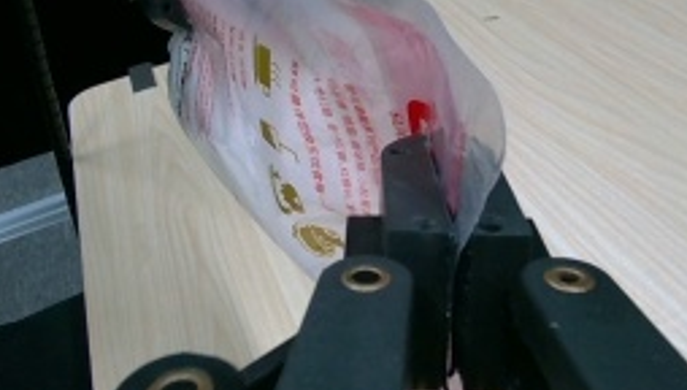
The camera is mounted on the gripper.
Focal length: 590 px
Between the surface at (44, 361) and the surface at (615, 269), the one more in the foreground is the surface at (615, 269).
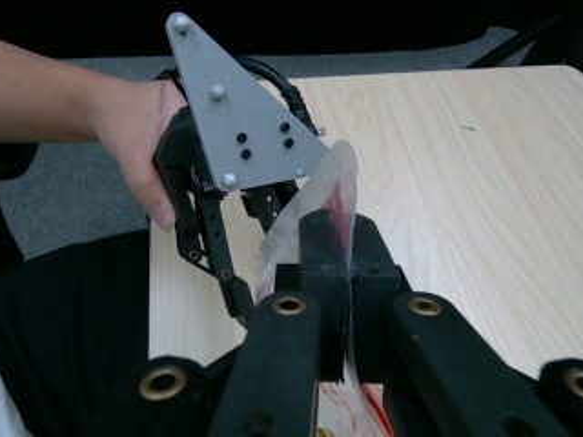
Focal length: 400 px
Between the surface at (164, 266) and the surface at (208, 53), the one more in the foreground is the surface at (208, 53).
